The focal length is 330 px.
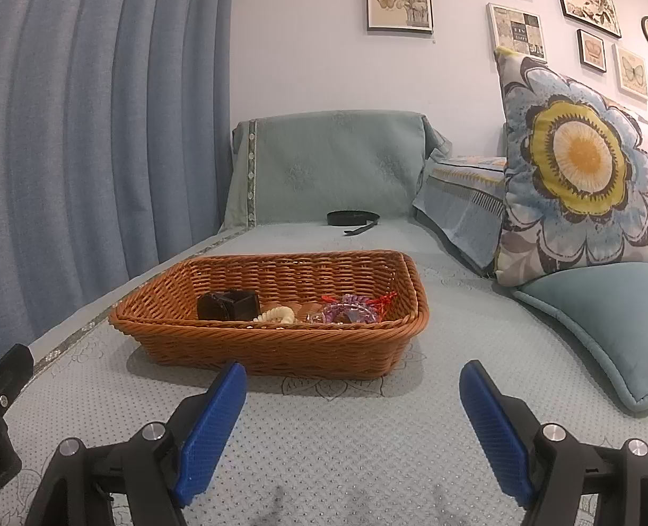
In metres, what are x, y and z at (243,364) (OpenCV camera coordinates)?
(-0.070, 0.085, 0.263)

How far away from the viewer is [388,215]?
1.199 meters

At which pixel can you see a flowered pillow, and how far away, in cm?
(589, 172), 32.3 cm

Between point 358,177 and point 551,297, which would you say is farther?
point 358,177

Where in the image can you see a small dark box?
[228, 304]

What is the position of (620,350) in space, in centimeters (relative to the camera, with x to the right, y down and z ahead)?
(28.0, 8.0, 20.6)

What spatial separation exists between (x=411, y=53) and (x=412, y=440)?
5.010ft

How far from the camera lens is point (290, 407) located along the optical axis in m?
0.228

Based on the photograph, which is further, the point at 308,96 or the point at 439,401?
the point at 308,96

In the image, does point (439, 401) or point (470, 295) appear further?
point (470, 295)

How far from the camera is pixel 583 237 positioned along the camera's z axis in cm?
34.1

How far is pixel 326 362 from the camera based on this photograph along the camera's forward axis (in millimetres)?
244

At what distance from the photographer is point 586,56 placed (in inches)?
40.84

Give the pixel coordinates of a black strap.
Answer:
[352, 219]

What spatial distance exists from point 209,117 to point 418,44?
96.9 centimetres

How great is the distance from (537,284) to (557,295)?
0.048 m

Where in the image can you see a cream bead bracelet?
(275, 315)

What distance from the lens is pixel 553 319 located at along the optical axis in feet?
1.141

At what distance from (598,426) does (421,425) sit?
0.512 feet

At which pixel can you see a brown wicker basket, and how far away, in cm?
(271, 347), 24.0 cm

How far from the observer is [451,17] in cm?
113.6

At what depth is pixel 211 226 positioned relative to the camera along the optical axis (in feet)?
4.109
